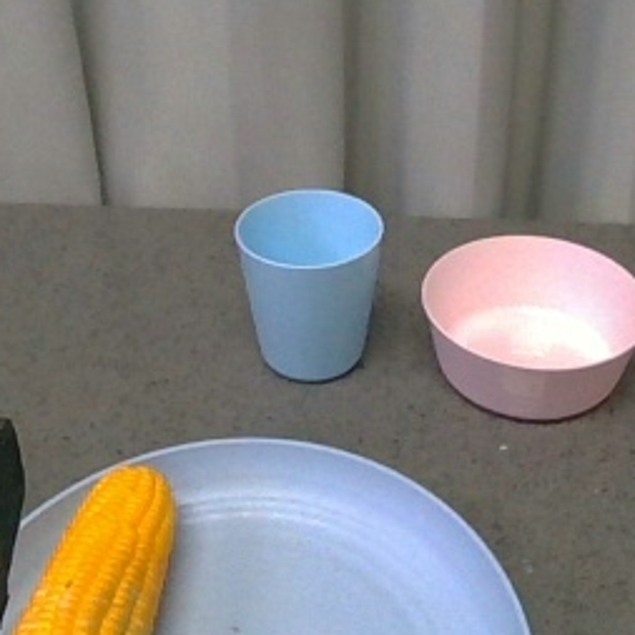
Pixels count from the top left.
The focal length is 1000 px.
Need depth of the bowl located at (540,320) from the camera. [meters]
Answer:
0.575m
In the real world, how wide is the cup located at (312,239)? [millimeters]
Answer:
65mm
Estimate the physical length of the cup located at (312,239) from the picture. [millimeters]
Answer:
105mm
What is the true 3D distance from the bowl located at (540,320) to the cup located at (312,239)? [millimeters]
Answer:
140mm
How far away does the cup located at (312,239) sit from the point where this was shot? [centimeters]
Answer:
56.1cm
